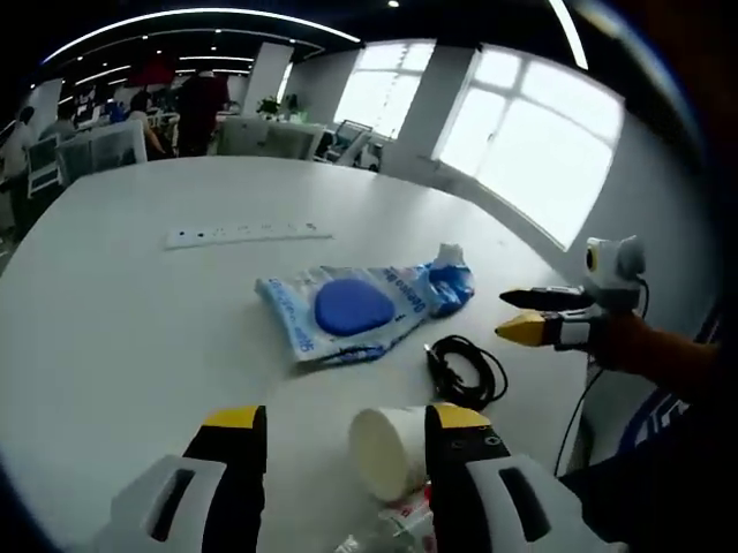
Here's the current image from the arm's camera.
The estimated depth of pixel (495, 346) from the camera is 338 mm.
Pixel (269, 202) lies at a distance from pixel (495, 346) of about 512 mm.
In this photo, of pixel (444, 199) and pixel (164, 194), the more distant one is pixel (444, 199).
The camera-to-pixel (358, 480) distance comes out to 161 mm.
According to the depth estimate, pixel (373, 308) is 302 mm from the camera.
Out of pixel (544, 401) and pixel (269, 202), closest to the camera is pixel (544, 401).
